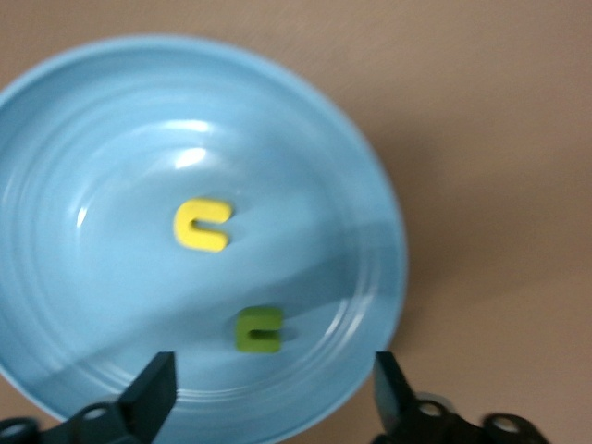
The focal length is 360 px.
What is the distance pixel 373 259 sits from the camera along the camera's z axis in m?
0.164

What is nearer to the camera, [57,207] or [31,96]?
[31,96]

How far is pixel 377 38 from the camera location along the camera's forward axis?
0.153m

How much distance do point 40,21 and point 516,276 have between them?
9.87 inches

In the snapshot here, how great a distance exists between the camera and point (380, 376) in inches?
5.46

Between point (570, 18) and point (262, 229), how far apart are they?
163mm

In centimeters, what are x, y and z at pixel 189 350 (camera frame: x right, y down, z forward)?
(-5.7, 6.4, 18.5)

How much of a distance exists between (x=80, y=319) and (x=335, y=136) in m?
0.151

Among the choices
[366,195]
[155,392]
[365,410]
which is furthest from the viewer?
[365,410]

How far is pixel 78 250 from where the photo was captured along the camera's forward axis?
16.8 cm

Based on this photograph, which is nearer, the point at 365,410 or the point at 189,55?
the point at 189,55

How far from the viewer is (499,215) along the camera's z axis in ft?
0.583

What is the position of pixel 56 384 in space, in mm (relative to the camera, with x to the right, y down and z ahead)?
(-119, 78, 174)

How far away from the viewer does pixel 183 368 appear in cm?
18.7

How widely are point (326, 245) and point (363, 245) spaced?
0.018m

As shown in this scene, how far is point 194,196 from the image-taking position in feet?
0.541

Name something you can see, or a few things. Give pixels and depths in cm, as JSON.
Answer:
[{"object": "round sky-blue plate", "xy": [55, 139], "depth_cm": 15.1}]

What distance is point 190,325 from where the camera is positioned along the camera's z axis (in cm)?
18.1
